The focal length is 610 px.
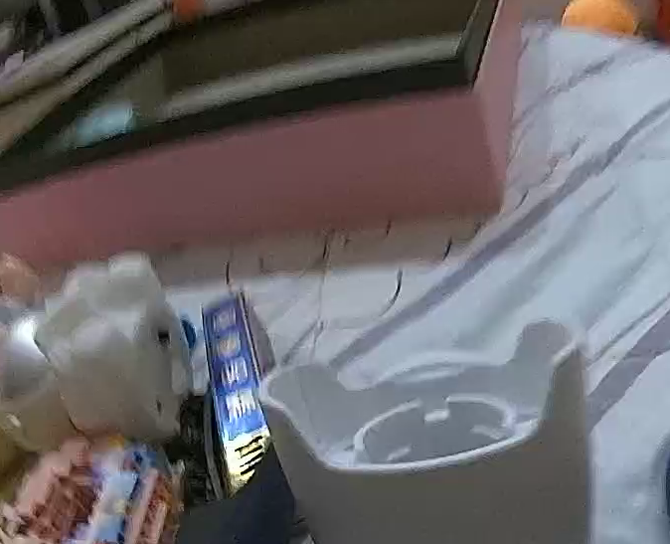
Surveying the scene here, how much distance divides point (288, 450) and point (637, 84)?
251mm

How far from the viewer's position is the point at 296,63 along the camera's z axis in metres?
0.428

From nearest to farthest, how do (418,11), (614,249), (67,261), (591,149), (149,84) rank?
(614,249)
(591,149)
(67,261)
(418,11)
(149,84)

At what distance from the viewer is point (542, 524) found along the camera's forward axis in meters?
0.085

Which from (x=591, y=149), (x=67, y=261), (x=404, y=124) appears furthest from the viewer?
(x=67, y=261)

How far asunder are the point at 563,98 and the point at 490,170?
0.094 m

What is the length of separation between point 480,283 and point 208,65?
349mm

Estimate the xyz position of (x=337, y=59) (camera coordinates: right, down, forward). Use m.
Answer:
(-0.003, -0.146, 0.408)

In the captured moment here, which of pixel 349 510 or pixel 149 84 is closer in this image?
pixel 349 510

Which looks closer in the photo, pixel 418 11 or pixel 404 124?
pixel 404 124

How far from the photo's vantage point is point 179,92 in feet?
1.533

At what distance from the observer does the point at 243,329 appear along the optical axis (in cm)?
17.8

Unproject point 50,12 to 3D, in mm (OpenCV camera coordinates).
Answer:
(-679, -575, 1205)

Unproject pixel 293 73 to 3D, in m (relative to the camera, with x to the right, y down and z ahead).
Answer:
(-0.033, -0.137, 0.412)

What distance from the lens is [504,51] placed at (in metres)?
0.263

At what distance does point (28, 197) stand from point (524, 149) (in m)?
0.234

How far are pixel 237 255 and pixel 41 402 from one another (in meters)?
0.106

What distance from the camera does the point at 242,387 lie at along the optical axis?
0.157 meters

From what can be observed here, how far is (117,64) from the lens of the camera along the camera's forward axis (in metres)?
0.415

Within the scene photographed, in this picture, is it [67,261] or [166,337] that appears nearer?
[166,337]

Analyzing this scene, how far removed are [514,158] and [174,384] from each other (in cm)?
15.4

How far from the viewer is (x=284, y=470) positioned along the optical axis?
0.320 ft

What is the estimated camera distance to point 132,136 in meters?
0.238
